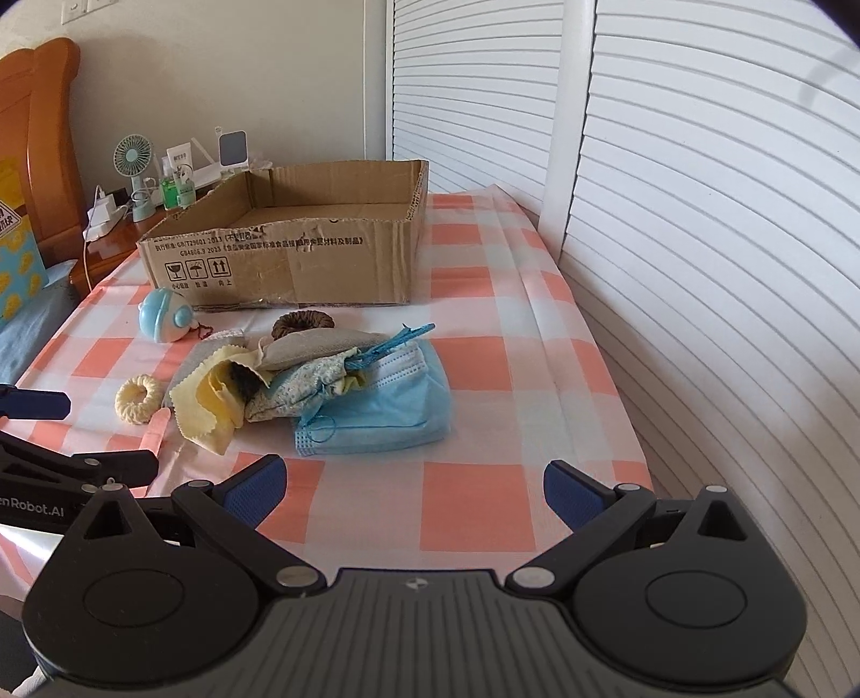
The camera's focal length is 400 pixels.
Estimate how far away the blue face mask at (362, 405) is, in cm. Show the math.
Actual span ≈ 7.7 cm
Opposite edges: (312, 418), (447, 384)
Apparent span = √((447 − 312)² + (418 − 384)²) = 139 px
Distance from the camera = focal length × actual span / apparent span = 400 × 7.7 / 139 = 22.2 cm
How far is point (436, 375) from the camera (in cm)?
21.9
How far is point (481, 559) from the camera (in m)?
0.174
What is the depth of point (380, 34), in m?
0.810
